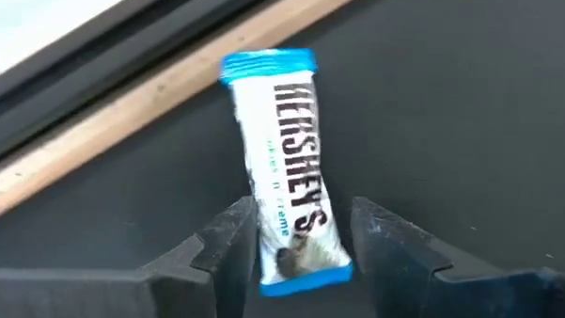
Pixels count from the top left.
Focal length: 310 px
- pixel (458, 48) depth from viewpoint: 12 cm
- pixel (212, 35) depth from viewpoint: 12 cm
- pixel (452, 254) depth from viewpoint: 7 cm
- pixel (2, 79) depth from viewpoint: 10 cm
